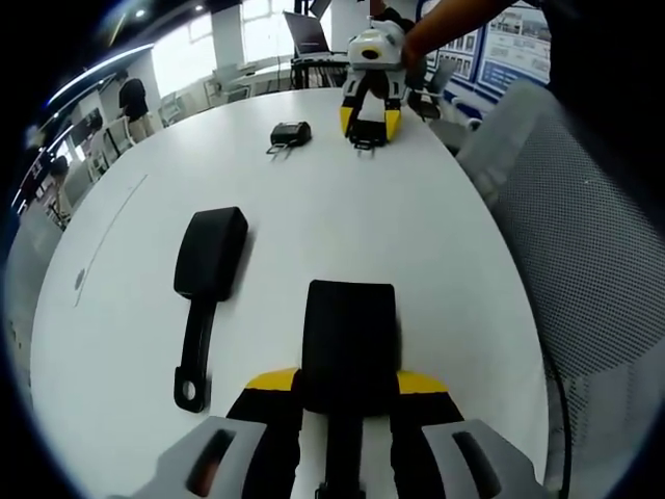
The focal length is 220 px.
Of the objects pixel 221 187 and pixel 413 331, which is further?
pixel 221 187

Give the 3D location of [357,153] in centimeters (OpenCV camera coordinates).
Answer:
(1.8, -14.5, 25.5)

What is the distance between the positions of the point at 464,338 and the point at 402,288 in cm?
5.9

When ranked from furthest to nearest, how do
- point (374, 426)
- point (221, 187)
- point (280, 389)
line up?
point (221, 187), point (374, 426), point (280, 389)

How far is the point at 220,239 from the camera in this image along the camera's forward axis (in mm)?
142

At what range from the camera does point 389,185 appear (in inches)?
8.56

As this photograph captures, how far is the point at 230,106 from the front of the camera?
0.48 metres

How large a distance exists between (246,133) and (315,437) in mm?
431

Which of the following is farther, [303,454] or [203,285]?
[203,285]

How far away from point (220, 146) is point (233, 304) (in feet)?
1.01

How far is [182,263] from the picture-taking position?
134 mm

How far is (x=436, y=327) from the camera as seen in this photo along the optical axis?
13.7 centimetres

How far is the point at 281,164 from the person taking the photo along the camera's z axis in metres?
0.24

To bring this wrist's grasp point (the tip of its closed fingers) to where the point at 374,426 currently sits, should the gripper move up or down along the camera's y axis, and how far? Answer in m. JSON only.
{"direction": "down", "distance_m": 0.035}

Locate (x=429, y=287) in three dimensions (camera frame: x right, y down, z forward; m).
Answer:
(0.064, 0.015, 0.154)

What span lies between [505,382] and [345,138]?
13.32 inches

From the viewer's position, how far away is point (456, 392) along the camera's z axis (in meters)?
0.11

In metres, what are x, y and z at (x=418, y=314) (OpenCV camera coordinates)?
(0.051, 0.033, 0.143)

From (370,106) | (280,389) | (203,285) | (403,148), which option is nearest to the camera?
(280,389)

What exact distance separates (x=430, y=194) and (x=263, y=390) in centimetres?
22.4

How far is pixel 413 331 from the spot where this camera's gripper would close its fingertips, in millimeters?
50

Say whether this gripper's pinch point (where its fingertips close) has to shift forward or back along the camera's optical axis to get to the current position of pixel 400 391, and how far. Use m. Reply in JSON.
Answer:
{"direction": "back", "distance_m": 0.034}

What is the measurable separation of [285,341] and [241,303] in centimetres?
4.5

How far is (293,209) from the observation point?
197mm

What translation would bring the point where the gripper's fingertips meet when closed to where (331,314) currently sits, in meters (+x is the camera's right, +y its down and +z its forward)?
(-0.009, -0.035, -0.007)

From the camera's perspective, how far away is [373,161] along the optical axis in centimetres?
24.4

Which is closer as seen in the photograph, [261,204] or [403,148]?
[261,204]
